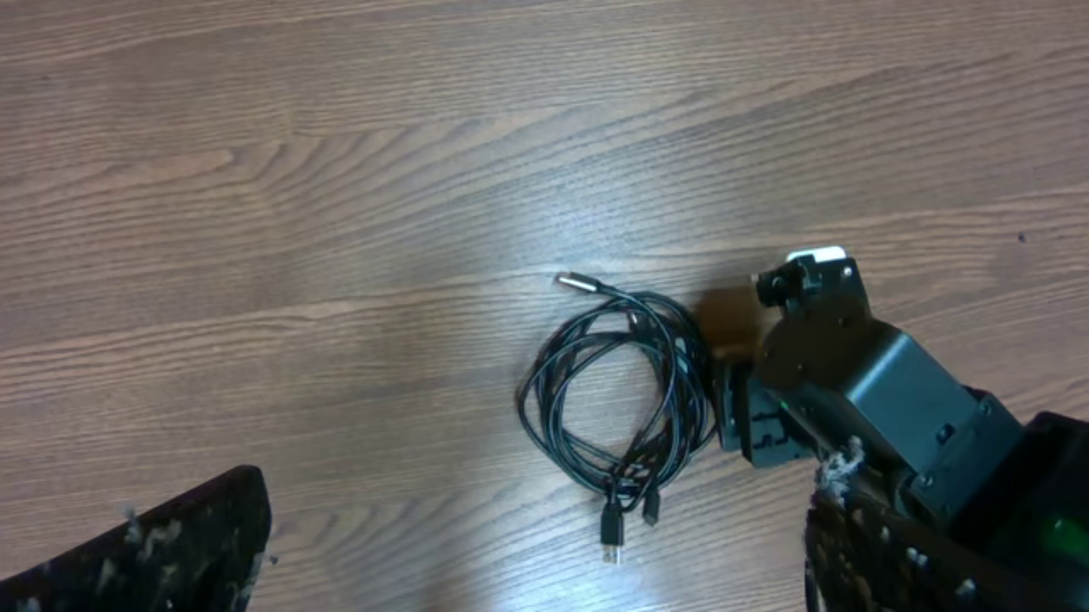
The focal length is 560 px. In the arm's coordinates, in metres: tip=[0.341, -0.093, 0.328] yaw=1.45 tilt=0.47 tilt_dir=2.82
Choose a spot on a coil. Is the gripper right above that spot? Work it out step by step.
Coil: pixel (683, 400)
Going straight down, the gripper lands at: (500, 352)
Error right in the image ≈ 0.142 m
Error up in the image ≈ -0.036 m
Image right, in the arm's axes = (cos(yaw), sin(yaw)) = (cos(1.45), sin(1.45)) = (0.121, 0.993)
Image up, in the arm's axes = (-sin(yaw), cos(yaw)) = (-0.993, 0.121)
Move = error right * image right + error up * image up = 0.142 * (0.121, 0.993) + (-0.036) * (-0.993, 0.121) = (0.053, 0.137) m
Target = tip + move = (0.341, -0.093) + (0.053, 0.137) = (0.394, 0.044) m
Length of the move = sqrt(0.053^2 + 0.137^2) = 0.147 m
Lined up (within 0.02 m)? 0.147 >= 0.02, so no
